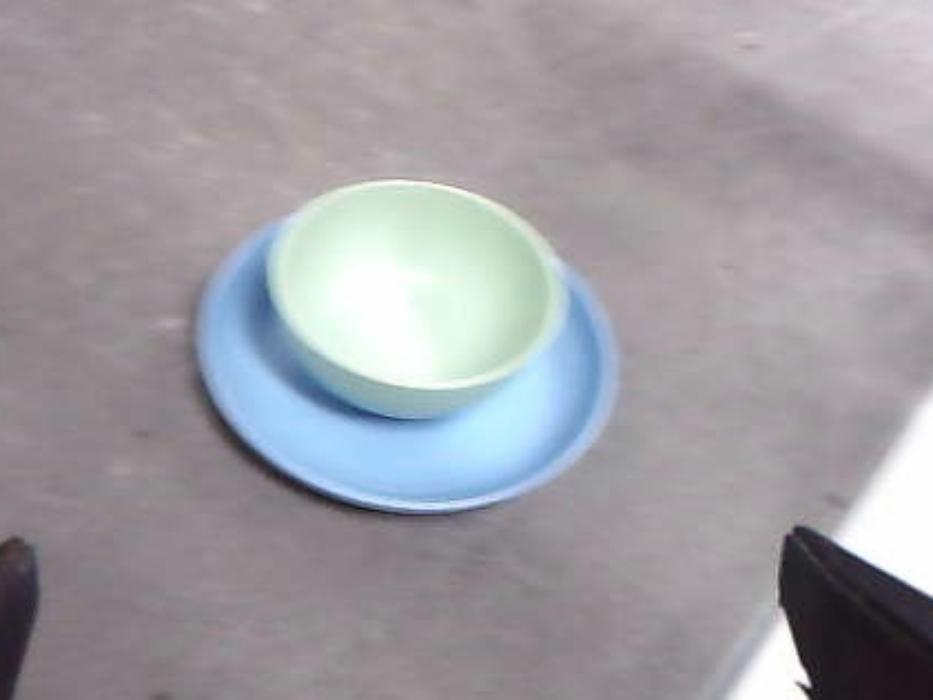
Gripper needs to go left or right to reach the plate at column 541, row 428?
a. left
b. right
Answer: b.
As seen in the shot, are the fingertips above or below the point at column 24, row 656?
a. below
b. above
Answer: b.
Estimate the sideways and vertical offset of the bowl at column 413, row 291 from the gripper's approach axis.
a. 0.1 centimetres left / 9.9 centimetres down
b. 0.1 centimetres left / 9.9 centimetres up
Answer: a.
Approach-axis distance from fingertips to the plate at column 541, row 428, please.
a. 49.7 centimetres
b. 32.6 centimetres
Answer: b.
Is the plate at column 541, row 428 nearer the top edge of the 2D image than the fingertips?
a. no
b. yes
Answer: b.
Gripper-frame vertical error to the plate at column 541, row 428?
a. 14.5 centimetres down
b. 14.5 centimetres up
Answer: a.
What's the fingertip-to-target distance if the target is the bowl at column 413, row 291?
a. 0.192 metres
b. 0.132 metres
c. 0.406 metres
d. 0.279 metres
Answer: c.
